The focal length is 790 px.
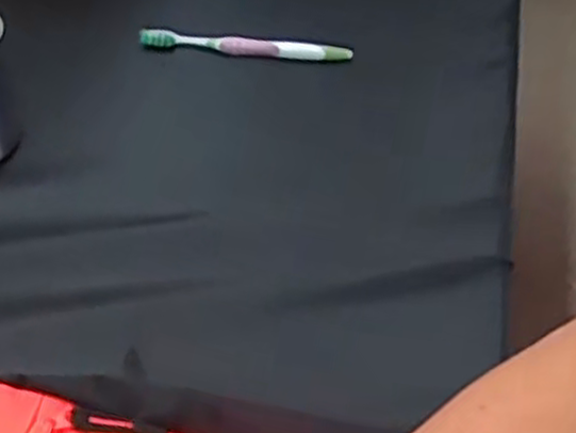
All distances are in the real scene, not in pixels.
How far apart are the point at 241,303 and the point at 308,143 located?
328 mm

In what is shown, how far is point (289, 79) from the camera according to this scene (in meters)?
0.72

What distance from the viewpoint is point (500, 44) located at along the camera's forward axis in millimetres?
729

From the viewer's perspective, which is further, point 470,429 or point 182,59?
point 182,59

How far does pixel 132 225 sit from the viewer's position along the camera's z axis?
1.702ft

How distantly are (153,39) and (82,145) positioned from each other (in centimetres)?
13.5

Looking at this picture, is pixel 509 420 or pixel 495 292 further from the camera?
pixel 495 292

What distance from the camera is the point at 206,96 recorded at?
739 millimetres

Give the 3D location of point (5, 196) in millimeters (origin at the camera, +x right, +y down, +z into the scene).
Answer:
(-200, -14, 546)

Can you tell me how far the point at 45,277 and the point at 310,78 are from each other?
0.34 meters

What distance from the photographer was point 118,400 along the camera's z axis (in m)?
0.38

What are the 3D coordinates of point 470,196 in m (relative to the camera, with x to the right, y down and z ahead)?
(0.125, -0.014, 0.563)

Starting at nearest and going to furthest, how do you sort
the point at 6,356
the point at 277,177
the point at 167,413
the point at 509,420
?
1. the point at 509,420
2. the point at 167,413
3. the point at 6,356
4. the point at 277,177

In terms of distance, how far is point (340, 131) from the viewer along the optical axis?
0.76m

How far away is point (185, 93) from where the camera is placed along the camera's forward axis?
0.74m

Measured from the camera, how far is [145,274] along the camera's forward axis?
1.602 feet

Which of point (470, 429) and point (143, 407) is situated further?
point (143, 407)

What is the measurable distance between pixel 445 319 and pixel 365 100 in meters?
0.30

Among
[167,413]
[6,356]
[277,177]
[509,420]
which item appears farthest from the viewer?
[277,177]

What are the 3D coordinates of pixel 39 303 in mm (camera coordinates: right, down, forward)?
(-149, 52, 468)

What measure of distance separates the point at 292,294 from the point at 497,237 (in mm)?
157

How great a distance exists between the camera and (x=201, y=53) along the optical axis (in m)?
0.72

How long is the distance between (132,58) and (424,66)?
0.870ft
